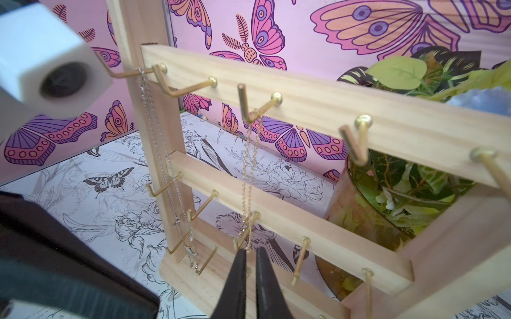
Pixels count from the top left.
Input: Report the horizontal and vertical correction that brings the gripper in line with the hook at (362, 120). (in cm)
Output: right 4.6 cm, up 6.7 cm
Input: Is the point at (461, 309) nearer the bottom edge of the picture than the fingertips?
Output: yes
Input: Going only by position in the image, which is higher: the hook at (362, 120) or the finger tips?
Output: the hook at (362, 120)
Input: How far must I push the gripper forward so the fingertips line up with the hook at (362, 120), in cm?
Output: 1.2 cm
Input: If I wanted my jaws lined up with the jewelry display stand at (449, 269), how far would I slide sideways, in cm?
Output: right 9.2 cm
